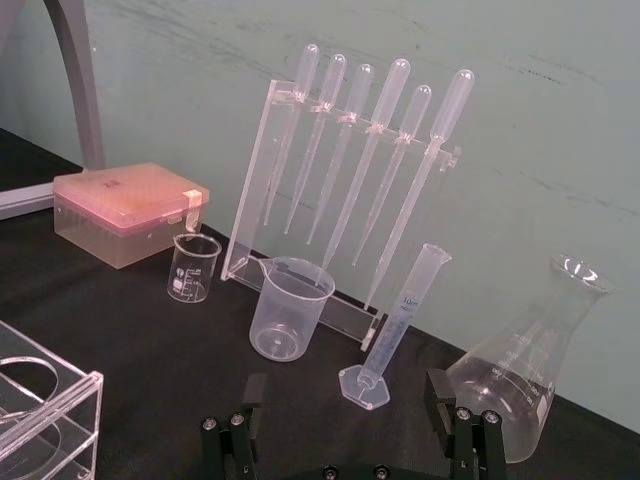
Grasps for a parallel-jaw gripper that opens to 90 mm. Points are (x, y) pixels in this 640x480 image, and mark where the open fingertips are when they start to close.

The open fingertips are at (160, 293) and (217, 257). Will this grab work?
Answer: No

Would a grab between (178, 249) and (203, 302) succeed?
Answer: Yes

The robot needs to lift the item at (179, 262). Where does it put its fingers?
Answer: [[170, 256], [216, 291]]

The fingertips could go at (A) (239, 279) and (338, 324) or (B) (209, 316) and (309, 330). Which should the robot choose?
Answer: A

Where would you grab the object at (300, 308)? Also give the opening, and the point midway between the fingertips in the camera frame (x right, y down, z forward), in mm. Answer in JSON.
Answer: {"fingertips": [[245, 302], [335, 312]], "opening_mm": 74, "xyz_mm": [-25, 48, 308]}

